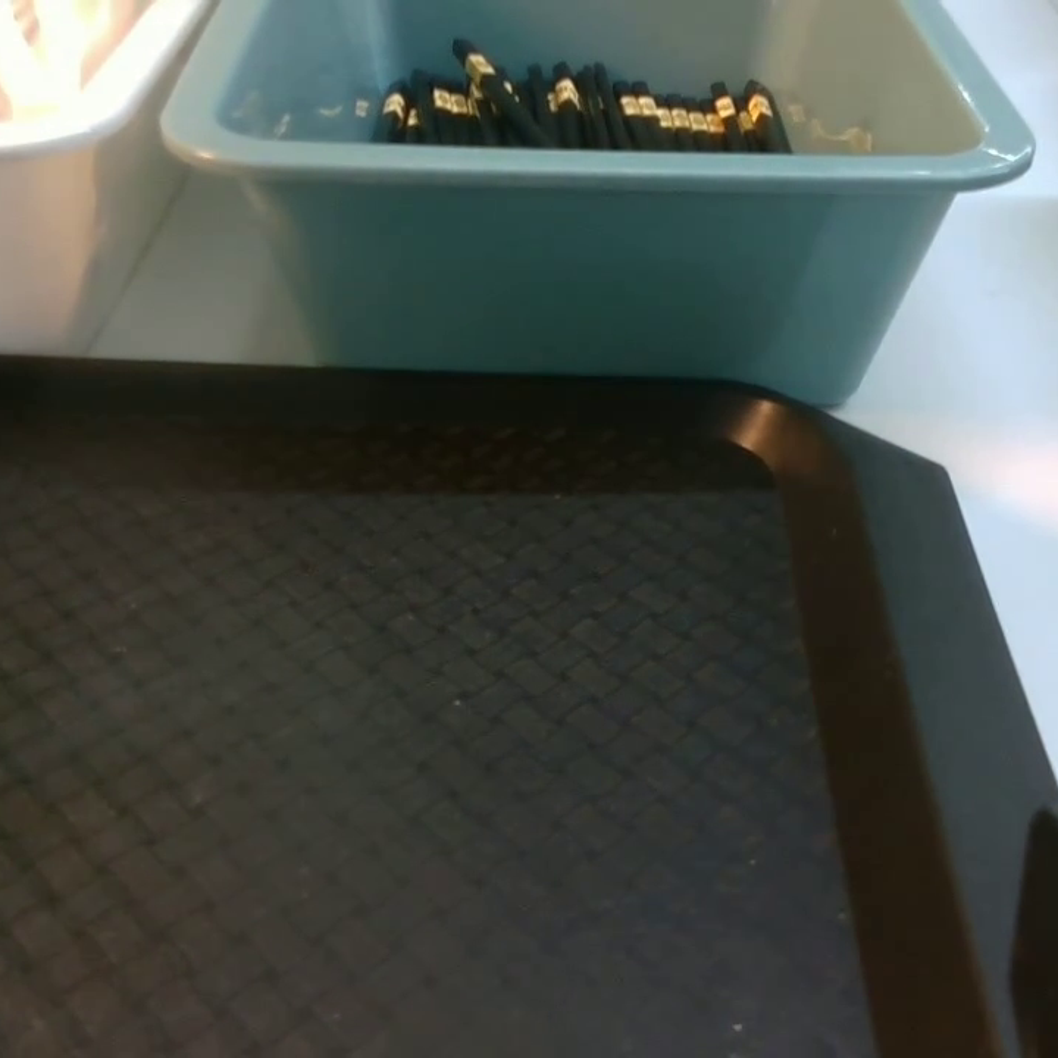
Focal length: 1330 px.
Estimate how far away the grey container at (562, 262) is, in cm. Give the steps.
Physical size ≈ 18.9 cm
Opposite edges: (252, 202), (951, 202)
Size in pixels = 951 − 252 = 699 px
Depth = focal length × physical size / size in pixels = 1330 × 18.9 / 699 = 36.0 cm
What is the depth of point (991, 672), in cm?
31.2
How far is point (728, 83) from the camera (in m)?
0.611
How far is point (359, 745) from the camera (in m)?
0.295
